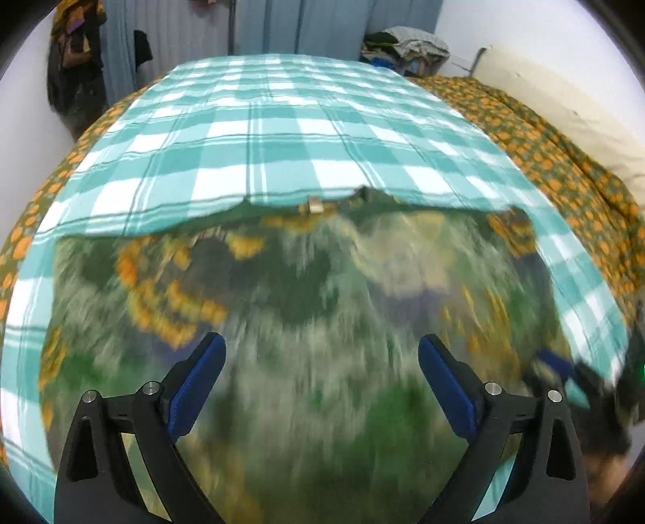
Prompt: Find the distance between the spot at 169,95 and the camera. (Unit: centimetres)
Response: 51.9

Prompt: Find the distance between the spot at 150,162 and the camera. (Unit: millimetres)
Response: 321

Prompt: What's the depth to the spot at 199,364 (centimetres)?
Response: 8.4

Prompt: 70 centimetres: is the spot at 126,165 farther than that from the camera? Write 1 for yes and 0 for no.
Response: 0

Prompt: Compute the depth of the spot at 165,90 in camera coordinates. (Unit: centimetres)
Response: 54.9

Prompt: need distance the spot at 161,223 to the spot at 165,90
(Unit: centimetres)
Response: 69.3

